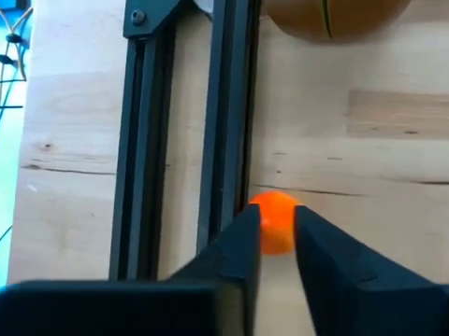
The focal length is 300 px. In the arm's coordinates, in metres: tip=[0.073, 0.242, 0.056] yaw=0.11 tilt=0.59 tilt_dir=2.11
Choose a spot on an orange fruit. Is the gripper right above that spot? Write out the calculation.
Orange fruit: at (273, 207)
Spot straight below the gripper: (284, 223)
Offset right in the picture: about -0.005 m
Offset up in the picture: about 0.008 m
Picture right, in the arm's axes = (cos(yaw), sin(yaw)) = (cos(0.11), sin(0.11)) = (0.994, 0.110)
Picture up, in the arm's axes = (-sin(yaw), cos(yaw)) = (-0.110, 0.994)
Move = offset right * picture right + offset up * picture up = -0.005 * (0.994, 0.110) + 0.008 * (-0.110, 0.994) = (-0.006, 0.007) m
Target = tip + move = (0.073, 0.242) + (-0.006, 0.007) = (0.067, 0.249) m
Length of the move = sqrt((-0.006)^2 + 0.007^2) = 0.009 m
Lined up (within 0.02 m)? 0.009 < 0.02, so yes
